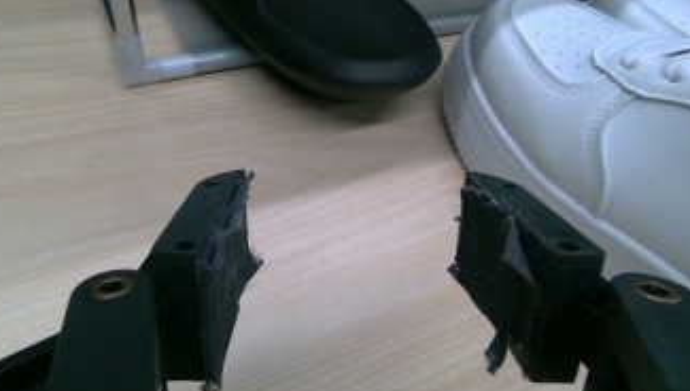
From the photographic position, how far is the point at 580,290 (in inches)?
2.94

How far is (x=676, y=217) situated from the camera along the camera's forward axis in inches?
6.20

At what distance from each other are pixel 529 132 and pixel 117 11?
18.7 centimetres

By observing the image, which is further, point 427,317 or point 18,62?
point 18,62

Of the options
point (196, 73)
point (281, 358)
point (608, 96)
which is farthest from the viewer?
point (196, 73)

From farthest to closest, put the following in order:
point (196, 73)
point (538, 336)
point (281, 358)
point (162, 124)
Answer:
point (196, 73) > point (162, 124) > point (281, 358) > point (538, 336)

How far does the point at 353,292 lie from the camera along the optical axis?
0.173 m

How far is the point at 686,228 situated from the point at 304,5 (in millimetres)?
187

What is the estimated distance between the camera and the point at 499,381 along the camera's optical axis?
161mm

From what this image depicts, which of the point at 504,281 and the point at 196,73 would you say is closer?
the point at 504,281

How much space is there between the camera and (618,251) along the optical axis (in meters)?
0.171

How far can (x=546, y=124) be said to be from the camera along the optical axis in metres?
0.188

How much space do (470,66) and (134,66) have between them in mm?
164

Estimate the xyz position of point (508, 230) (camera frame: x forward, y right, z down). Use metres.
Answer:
(0.085, 0.029, 0.006)

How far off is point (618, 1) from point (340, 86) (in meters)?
0.173

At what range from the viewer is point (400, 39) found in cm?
22.4

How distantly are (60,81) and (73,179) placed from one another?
2.72 inches

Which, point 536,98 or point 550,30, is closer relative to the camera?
point 536,98

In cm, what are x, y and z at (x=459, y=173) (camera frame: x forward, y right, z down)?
(22.7, 5.5, -1.1)

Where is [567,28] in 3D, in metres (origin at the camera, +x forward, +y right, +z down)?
(0.213, 0.101, -0.076)

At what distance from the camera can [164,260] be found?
6.9cm

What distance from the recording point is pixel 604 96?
0.584 feet

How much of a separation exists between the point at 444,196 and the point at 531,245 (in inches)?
5.31
